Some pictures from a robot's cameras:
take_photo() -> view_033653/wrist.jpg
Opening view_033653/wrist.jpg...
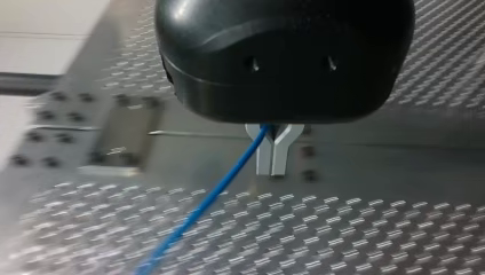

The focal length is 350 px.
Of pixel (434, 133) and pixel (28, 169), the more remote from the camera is pixel (434, 133).
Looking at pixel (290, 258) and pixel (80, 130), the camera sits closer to pixel (290, 258).
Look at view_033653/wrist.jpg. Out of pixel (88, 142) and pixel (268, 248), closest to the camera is pixel (268, 248).
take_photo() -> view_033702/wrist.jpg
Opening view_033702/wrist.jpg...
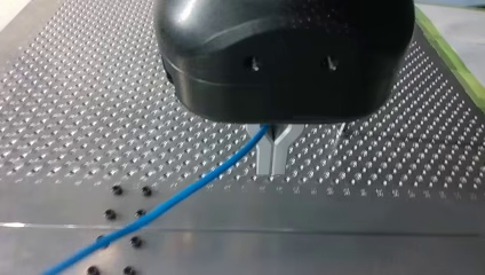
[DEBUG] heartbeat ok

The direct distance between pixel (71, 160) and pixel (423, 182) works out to 42 centimetres.
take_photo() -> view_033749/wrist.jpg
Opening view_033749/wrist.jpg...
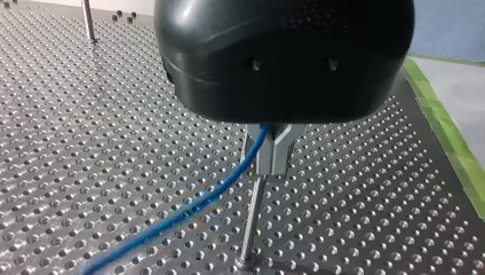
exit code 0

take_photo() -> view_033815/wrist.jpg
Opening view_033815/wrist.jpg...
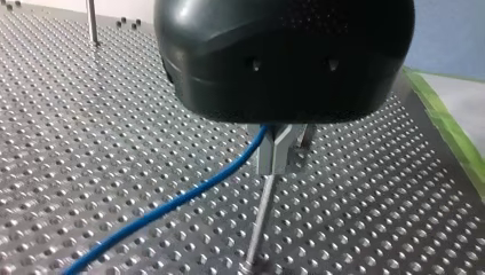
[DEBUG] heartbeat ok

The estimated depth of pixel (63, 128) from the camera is 38 centimetres.
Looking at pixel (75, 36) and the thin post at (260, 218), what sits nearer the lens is the thin post at (260, 218).
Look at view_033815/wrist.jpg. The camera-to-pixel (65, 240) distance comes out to 27 centimetres.
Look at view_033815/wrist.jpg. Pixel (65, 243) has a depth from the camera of 27 centimetres.
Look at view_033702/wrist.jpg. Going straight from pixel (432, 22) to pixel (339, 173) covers 60 centimetres.
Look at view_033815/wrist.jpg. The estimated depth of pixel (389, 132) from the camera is 48 centimetres.
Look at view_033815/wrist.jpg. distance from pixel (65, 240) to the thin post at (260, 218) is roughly 15 centimetres
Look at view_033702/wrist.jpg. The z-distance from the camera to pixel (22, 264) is 31 centimetres.
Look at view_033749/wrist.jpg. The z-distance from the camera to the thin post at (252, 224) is 27 centimetres.
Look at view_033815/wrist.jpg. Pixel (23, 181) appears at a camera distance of 31 centimetres.
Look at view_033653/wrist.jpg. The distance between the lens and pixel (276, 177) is 32 centimetres.
